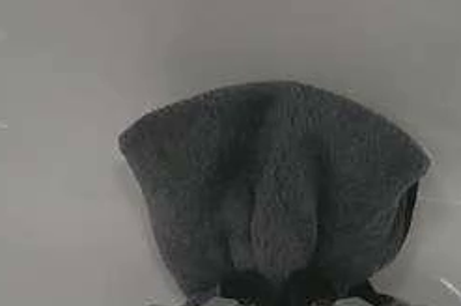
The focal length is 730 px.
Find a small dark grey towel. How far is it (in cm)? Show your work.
Pixel: (273, 181)
Endpoints: (272, 82), (277, 286)
Apparent span = sqrt((277 - 272)**2 + (286 - 82)**2) = 204 px
Real span ~ 5.3 cm
Distance from the camera = focal length * real span / apparent span = 730 * 5.3 / 204 = 19.0 cm
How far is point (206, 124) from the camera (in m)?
0.19
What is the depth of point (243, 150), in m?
0.19
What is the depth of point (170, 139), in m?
0.20
